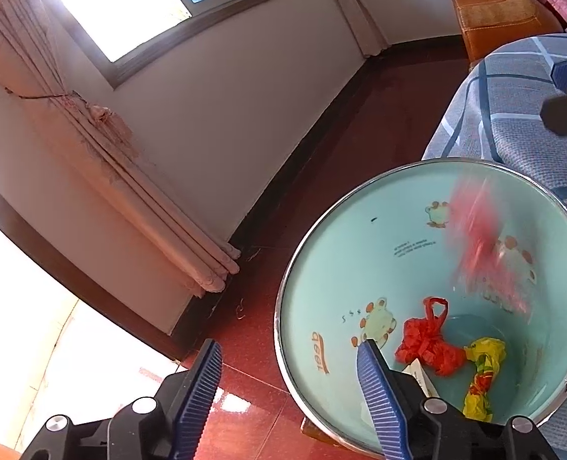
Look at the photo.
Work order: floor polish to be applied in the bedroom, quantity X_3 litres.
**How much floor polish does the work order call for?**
X_3 litres

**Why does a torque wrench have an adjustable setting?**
It lets you tighten a bolt to a chosen torque without overtightening it.

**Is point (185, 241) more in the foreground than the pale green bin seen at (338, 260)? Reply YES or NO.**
NO.

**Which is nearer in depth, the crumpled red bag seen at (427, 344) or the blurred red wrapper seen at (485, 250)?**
The blurred red wrapper.

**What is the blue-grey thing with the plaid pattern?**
A piece of checked fabric

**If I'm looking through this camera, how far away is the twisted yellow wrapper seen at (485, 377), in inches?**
10.2 inches.

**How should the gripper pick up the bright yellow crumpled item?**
Pinch it gently by a fold

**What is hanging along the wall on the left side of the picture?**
It is a long pinkish curtain gathered with a tie.

